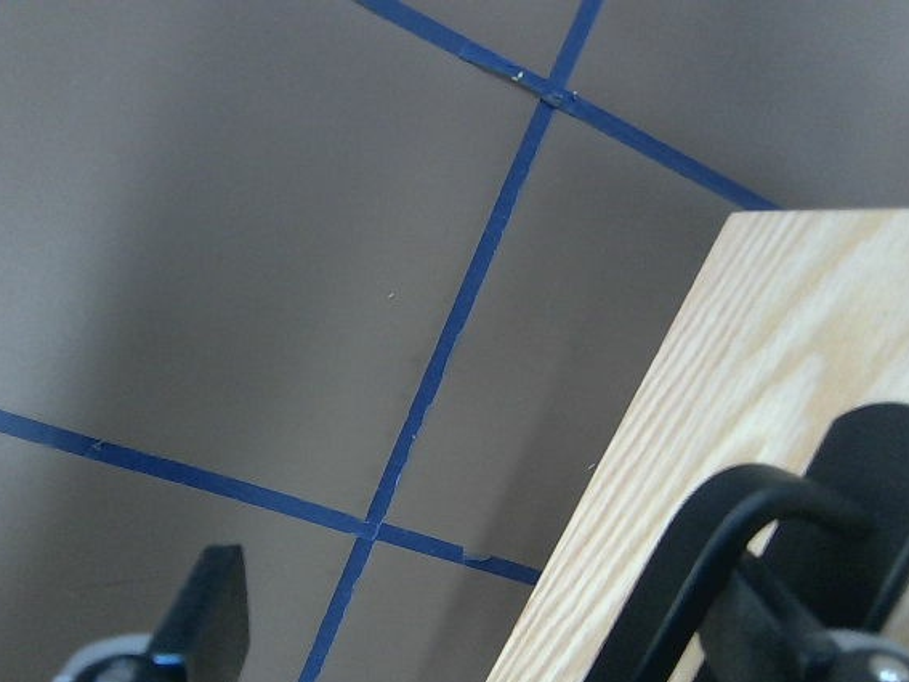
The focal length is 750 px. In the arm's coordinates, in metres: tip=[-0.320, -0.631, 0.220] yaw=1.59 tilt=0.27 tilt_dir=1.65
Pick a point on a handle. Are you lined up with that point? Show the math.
Handle: at (707, 546)
Going straight down, the gripper lands at: (328, 380)
Error right in the picture ≈ 0.035 m
Error up in the picture ≈ 0.012 m (measured parallel to the ground, though from here the point appears below the landing spot)
Picture right, in the arm's axes = (cos(yaw), sin(yaw)) = (cos(1.59), sin(1.59)) = (-0.019, 1.000)
Picture up, in the arm's axes = (-sin(yaw), cos(yaw)) = (-1.000, -0.019)
Move = error right * picture right + error up * picture up = 0.035 * (-0.019, 1.000) + 0.012 * (-1.000, -0.019) = (-0.013, 0.035) m
Goal = tip + move = (-0.320, -0.631) + (-0.013, 0.035) = (-0.333, -0.596) m
Length of the move = sqrt((-0.013)^2 + 0.035^2) = 0.037 m
Lined up (within 0.02 m)? 0.037 >= 0.02, so no
